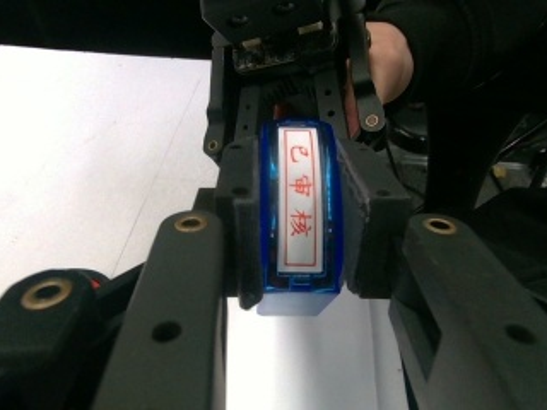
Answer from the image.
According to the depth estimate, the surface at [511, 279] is 6.0 cm from the camera.
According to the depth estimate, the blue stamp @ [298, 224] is 9.0 cm from the camera.
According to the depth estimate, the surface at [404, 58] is 20.9 cm from the camera.
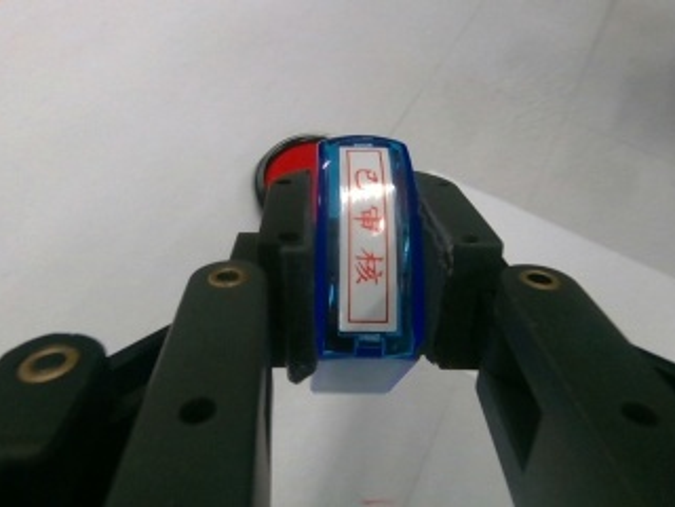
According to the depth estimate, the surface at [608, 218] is 26.3 cm from the camera.
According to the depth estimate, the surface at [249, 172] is 26.0 cm from the camera.
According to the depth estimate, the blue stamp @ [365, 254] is 8.5 cm from the camera.
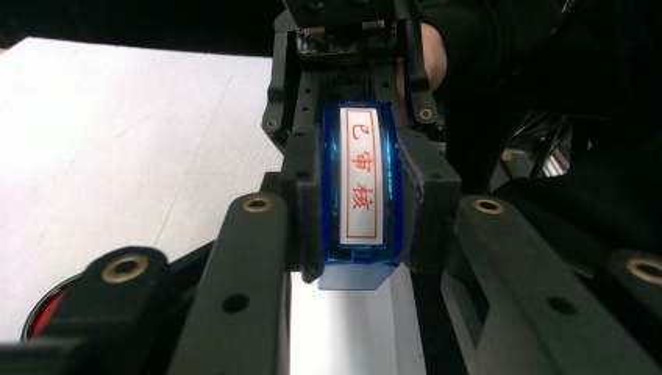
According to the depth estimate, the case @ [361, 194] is 8.3 cm from the camera.
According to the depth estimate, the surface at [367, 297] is 24.6 cm from the camera.
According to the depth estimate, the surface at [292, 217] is 8.3 cm from the camera.
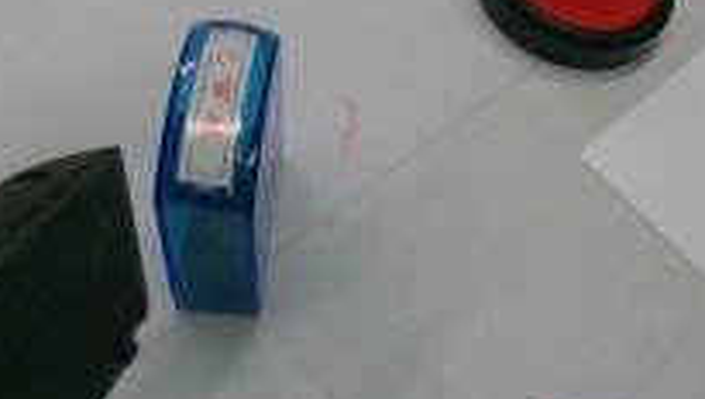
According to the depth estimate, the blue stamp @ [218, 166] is 14.9 cm from the camera.
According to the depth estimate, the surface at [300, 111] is 22.5 cm from the camera.
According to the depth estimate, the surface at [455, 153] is 22.3 cm from the camera.
